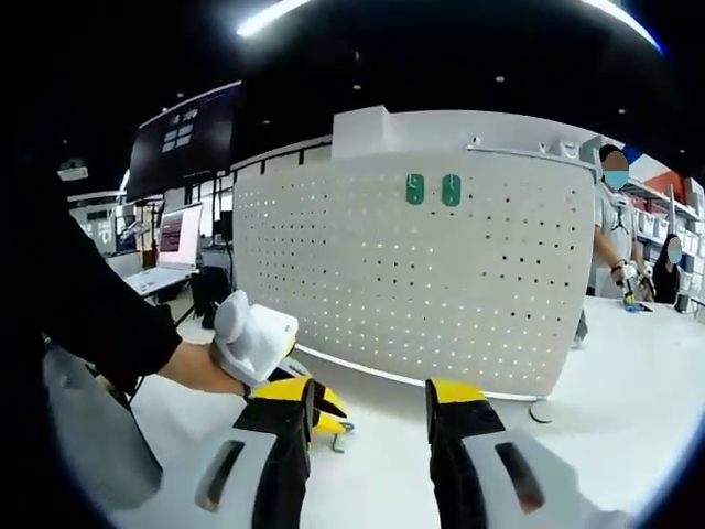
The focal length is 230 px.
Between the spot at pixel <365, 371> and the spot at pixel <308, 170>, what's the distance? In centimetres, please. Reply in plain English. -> The estimated distance from the spot at pixel <308, 170> to the spot at pixel <365, 371> is 38.0cm.
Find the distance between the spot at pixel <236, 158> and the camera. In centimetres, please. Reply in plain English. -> From the lens, the spot at pixel <236, 158> is about 411.1cm away.
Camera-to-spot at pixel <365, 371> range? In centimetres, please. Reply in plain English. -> The spot at pixel <365, 371> is at a depth of 40.1cm.
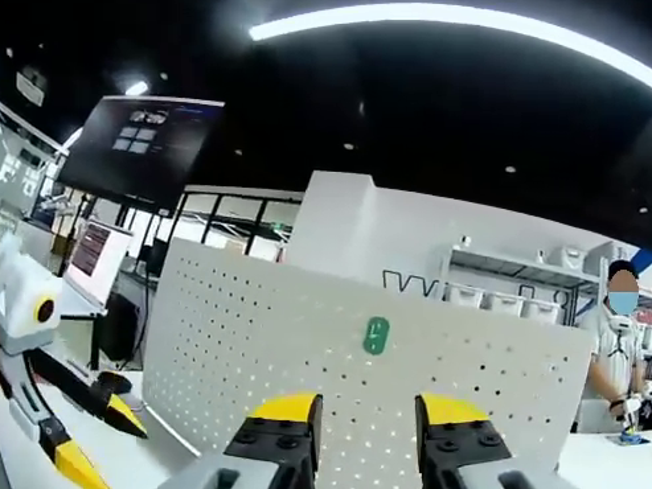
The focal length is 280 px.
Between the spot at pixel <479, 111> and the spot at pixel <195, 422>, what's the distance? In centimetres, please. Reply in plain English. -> The estimated distance from the spot at pixel <195, 422> to the spot at pixel <479, 111> is 247.4cm.
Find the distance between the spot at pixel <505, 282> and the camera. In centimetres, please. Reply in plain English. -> From the lens, the spot at pixel <505, 282> is about 240.2cm away.
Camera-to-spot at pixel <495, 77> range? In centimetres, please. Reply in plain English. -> The spot at pixel <495, 77> is at a depth of 147.8cm.
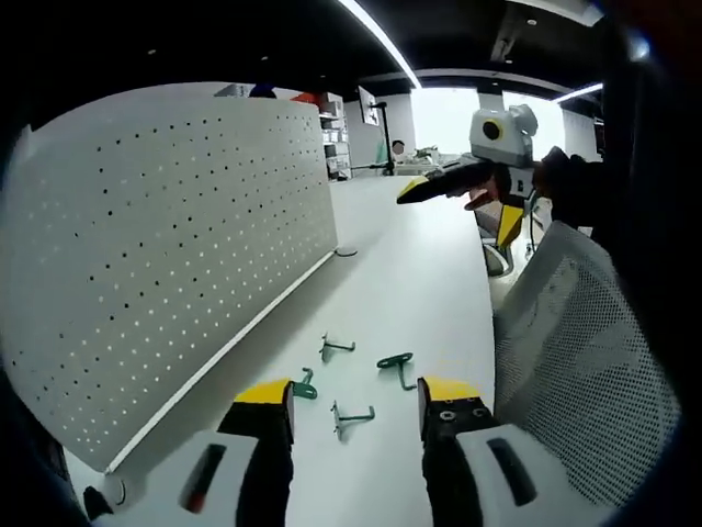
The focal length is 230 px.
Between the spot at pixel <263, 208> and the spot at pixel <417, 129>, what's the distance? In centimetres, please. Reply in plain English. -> The estimated distance from the spot at pixel <417, 129> to the spot at pixel <263, 208> is 583.1cm.
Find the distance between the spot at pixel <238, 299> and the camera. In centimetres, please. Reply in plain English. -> From the lens, the spot at pixel <238, 299> is about 33.4cm away.
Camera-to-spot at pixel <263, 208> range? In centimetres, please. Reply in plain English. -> The spot at pixel <263, 208> is at a depth of 35.8cm.
